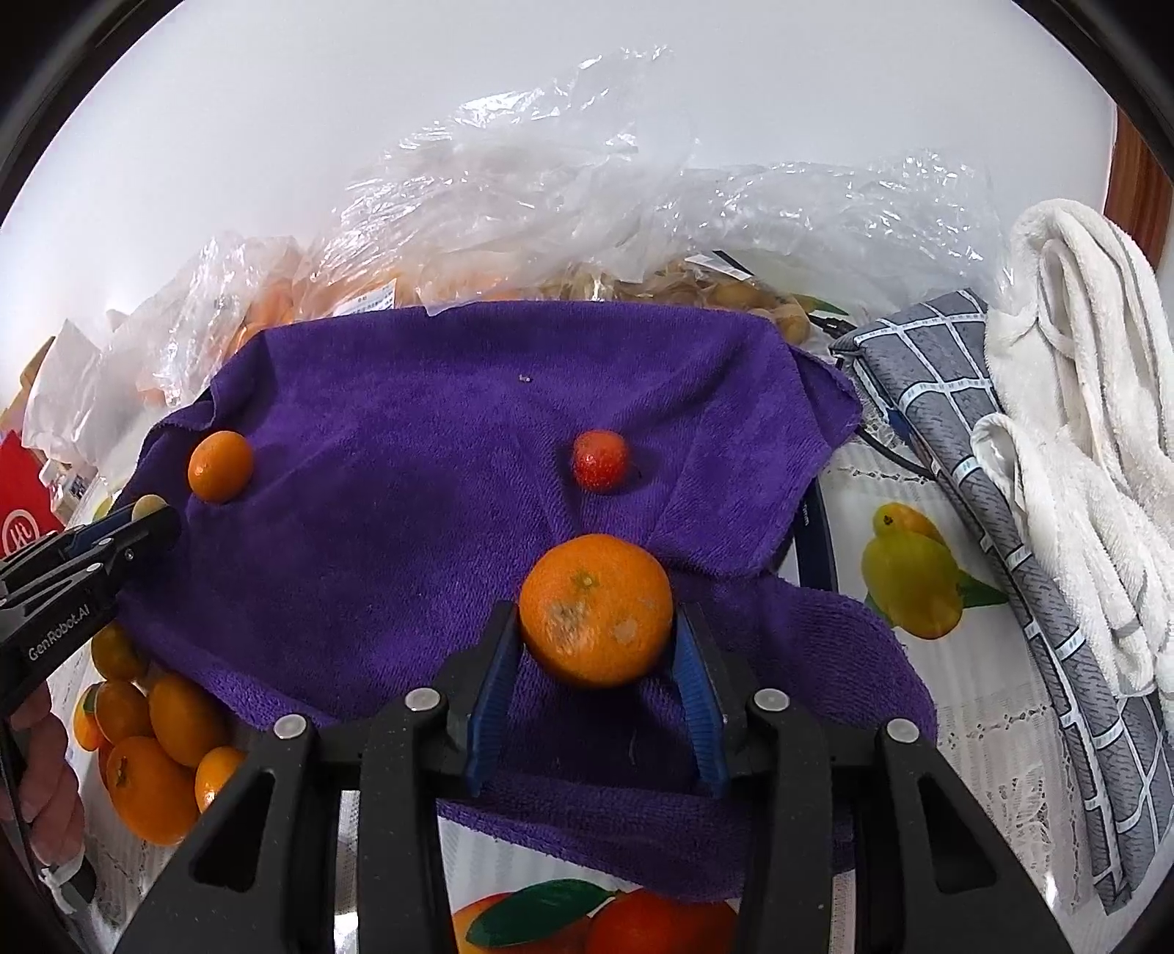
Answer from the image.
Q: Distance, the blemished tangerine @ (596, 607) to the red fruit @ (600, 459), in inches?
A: About 2.6 in, straight-line.
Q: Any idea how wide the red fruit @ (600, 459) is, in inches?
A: Best guess: 0.8 in.
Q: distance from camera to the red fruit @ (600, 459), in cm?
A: Roughly 15.6 cm from the viewpoint.
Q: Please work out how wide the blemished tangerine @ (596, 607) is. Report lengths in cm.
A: It's about 3.9 cm across.
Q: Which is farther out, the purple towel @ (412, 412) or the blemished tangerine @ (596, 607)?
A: The more distant is the purple towel.
